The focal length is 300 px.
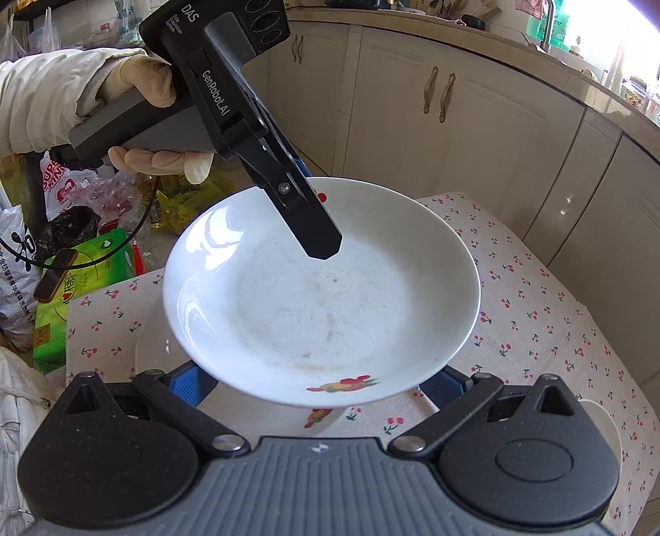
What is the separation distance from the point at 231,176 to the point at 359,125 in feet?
2.540

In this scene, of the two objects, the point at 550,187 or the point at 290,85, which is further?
the point at 290,85

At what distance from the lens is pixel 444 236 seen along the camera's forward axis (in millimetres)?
164

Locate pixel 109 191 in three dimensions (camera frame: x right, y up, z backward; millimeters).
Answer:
(-847, 378, -992)

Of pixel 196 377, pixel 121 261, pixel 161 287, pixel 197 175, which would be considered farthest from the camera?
pixel 121 261

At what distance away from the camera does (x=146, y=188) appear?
1.017m

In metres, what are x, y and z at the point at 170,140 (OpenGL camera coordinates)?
(-0.095, 0.092, -0.164)

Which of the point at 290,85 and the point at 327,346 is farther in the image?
the point at 290,85

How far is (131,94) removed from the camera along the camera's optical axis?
148 millimetres

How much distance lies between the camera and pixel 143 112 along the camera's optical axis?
0.152 metres

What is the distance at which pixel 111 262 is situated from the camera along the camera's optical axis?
59.9 centimetres

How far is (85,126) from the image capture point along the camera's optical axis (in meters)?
0.154

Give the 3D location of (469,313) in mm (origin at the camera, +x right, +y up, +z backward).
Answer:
(68, -13, -128)

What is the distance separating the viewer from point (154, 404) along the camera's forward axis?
0.218 feet

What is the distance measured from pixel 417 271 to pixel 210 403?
7.20 inches

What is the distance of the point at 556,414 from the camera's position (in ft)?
0.203

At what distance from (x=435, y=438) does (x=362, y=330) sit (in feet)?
0.313

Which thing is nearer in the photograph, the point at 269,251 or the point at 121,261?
the point at 269,251

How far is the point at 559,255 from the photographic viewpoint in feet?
1.705

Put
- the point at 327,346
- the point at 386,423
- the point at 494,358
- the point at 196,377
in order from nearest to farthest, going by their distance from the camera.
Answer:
the point at 196,377
the point at 327,346
the point at 386,423
the point at 494,358

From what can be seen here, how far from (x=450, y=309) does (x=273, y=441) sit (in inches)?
4.34

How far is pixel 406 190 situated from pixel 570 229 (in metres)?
0.533

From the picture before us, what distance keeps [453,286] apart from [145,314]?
27.4cm
